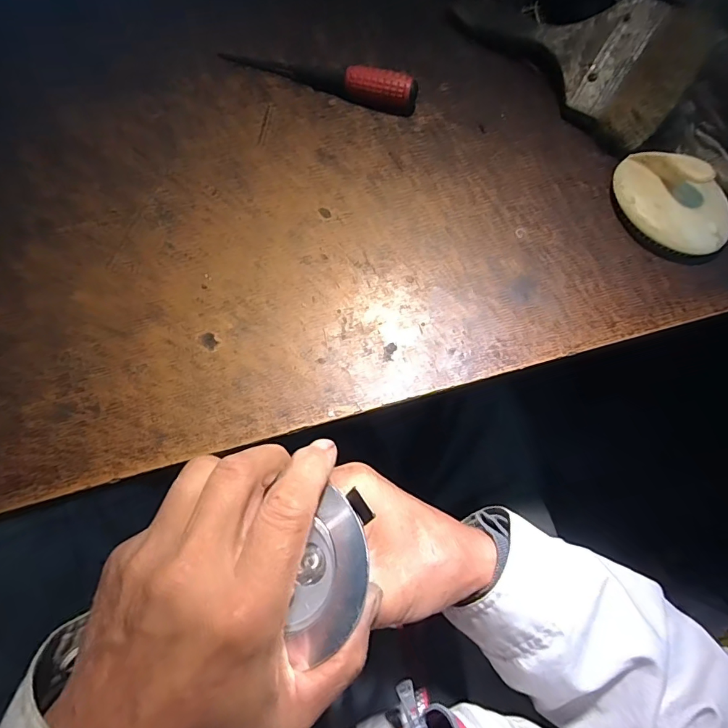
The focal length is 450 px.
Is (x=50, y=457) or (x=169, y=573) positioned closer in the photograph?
(x=169, y=573)

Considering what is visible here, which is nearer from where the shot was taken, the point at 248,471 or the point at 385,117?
the point at 248,471

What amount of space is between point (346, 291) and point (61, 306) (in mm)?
193

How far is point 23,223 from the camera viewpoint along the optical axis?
0.324 metres

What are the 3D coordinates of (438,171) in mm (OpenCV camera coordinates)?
(59, -152, 352)

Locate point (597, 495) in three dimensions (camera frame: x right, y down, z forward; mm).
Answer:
(441, 248, 847)

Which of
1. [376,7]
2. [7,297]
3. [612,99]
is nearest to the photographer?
[7,297]

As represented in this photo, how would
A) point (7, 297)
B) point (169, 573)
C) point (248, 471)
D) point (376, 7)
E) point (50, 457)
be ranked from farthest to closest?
1. point (376, 7)
2. point (7, 297)
3. point (50, 457)
4. point (248, 471)
5. point (169, 573)

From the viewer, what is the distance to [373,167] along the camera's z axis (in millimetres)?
351

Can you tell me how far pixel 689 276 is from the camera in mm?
334

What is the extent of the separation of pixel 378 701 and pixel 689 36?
1.812 feet

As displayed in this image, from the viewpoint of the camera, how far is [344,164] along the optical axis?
35.1 cm

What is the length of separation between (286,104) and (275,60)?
0.149ft

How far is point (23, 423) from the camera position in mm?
281

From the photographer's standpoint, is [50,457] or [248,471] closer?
[248,471]

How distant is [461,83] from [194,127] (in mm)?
225

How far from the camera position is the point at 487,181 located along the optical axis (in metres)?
0.352

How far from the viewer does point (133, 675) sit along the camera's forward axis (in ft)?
0.547

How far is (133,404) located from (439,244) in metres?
0.237

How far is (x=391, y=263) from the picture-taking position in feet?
1.067

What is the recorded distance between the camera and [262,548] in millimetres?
179

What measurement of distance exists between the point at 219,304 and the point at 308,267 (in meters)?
0.067

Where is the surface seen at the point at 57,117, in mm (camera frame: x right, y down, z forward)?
(-241, -194, 353)
